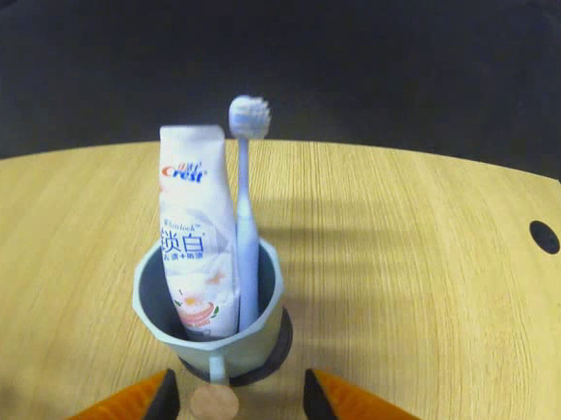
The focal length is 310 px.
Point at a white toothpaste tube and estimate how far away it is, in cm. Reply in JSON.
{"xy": [197, 203], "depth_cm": 13.3}
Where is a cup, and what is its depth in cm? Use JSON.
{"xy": [253, 351], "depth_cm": 16.0}
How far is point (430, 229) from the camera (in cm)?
28.0
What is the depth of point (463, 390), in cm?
17.6
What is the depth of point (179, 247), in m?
0.139
